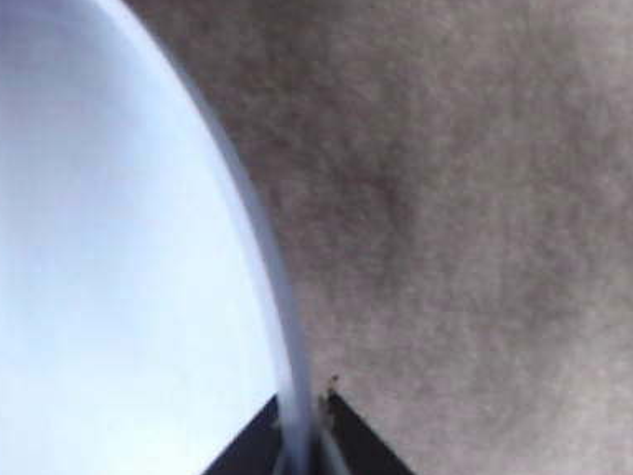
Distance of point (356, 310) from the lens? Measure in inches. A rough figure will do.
About 8 inches.
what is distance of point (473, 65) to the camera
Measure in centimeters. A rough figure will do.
20 centimeters from the camera.
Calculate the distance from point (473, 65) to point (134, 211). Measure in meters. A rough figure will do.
Roughly 0.10 meters in a straight line.
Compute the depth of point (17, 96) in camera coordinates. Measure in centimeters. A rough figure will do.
About 17 centimeters.
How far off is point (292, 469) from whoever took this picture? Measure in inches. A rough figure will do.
I'd estimate 4 inches.
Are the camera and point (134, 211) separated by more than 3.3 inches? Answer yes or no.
Yes
